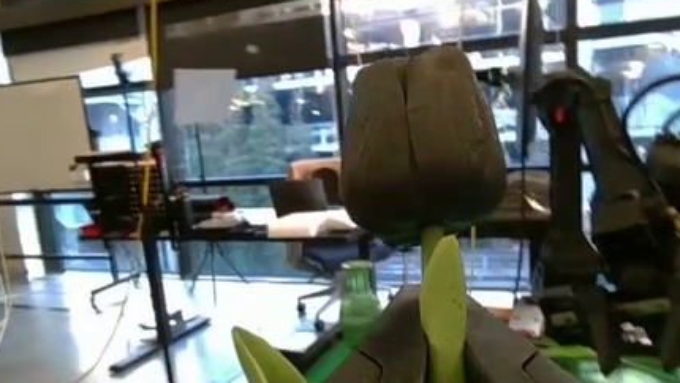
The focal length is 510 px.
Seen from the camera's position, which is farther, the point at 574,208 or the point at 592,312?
the point at 574,208

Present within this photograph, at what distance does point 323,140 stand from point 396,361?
367.0cm

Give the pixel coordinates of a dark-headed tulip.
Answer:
(421, 133)

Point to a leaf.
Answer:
[264, 371]

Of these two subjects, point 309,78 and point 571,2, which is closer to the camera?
point 571,2

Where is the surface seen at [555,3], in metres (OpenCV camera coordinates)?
(1.329, -1.150, 3.075)

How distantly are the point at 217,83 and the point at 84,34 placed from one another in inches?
57.10

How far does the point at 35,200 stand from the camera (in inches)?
172.60

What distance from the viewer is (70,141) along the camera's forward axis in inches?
157.88

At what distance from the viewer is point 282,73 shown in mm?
3684

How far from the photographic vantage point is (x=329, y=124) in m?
3.68

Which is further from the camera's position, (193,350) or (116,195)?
(193,350)

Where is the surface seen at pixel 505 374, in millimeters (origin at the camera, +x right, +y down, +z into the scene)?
(22, 24, 64)

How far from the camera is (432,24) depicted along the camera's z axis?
3.34 m

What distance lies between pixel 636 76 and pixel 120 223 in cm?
301.3

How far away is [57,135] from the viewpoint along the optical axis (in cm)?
404.0

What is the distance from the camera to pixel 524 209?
1110mm

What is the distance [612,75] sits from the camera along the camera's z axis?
3046 mm

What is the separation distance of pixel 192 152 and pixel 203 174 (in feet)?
0.62
